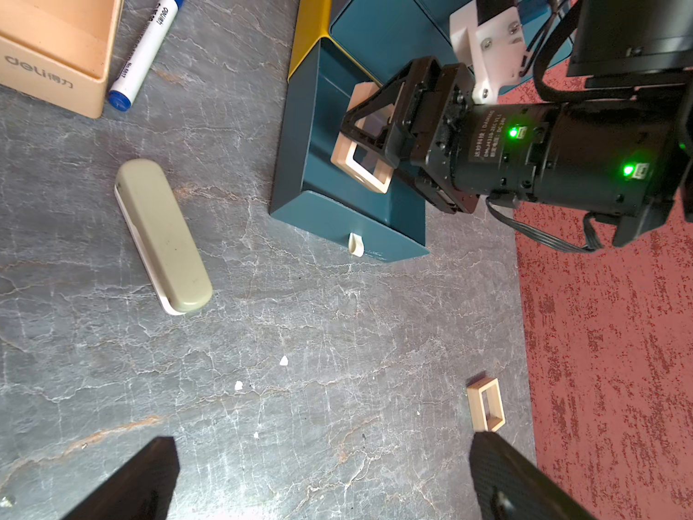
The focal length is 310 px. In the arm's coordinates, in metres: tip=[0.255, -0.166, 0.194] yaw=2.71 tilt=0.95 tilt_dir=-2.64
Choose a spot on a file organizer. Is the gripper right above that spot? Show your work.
File organizer: at (30, 61)
Spot straight below the gripper: (169, 394)
Offset right in the image ≈ -0.106 m
Offset up in the image ≈ 0.183 m
Image right, in the arm's axes = (cos(yaw), sin(yaw)) = (cos(2.71), sin(2.71)) = (-0.908, 0.418)
Image up, in the arm's axes = (-sin(yaw), cos(yaw)) = (-0.418, -0.908)
Move = offset right * image right + offset up * image up = -0.106 * (-0.908, 0.418) + 0.183 * (-0.418, -0.908) = (0.020, -0.210) m
Target = tip + move = (0.255, -0.166) + (0.020, -0.210) = (0.275, -0.376) m
Distance to move = sqrt(0.020^2 + (-0.210)^2) = 0.211 m
Lined up (within 0.02 m)? 0.211 >= 0.02, so no
